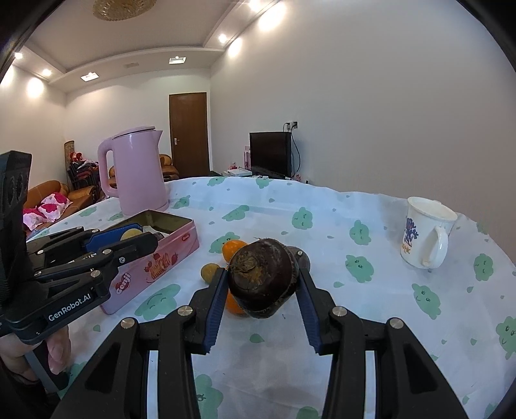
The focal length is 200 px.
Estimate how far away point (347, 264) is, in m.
0.267
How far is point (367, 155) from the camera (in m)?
1.200
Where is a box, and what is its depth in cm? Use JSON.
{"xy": [180, 242], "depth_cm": 28.1}
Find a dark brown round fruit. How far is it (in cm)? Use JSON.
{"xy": [262, 278], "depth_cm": 10.1}
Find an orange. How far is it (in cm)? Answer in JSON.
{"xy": [233, 243], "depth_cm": 27.7}
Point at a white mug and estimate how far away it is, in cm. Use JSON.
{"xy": [431, 221], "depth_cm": 20.8}
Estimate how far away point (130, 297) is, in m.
0.201
